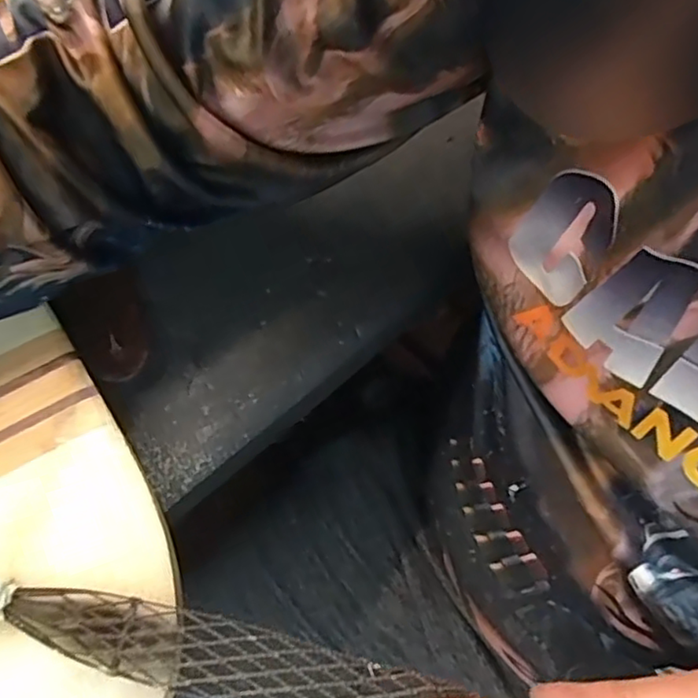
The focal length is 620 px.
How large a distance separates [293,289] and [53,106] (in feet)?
0.514

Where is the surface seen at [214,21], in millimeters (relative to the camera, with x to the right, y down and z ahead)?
(-48, -115, 221)

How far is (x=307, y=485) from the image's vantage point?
0.473 meters

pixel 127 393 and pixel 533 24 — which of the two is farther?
pixel 127 393

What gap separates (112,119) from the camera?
0.240m

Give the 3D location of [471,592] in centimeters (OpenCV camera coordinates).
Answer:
(7.3, 14.8, 37.8)

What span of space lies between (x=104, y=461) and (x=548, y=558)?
0.224 metres

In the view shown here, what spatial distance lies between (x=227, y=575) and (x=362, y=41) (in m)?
0.353

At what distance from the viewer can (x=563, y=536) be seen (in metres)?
0.314

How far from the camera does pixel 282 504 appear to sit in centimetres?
46.5

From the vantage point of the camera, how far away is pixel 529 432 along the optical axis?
1.057ft

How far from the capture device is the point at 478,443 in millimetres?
367

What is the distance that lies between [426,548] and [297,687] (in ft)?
0.691

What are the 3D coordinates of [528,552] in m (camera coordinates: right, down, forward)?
(0.093, 0.109, 0.334)

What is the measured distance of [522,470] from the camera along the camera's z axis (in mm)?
328

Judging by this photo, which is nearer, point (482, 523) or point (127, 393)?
point (127, 393)

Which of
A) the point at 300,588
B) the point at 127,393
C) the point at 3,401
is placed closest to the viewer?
the point at 3,401

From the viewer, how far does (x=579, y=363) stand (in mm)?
264

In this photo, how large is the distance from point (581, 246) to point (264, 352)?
16.5 cm

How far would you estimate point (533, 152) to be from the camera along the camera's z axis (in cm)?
23.7

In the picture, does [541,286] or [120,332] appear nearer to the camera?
[541,286]

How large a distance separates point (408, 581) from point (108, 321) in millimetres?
264

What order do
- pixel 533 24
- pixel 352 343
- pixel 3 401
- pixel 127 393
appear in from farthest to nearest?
1. pixel 352 343
2. pixel 127 393
3. pixel 3 401
4. pixel 533 24
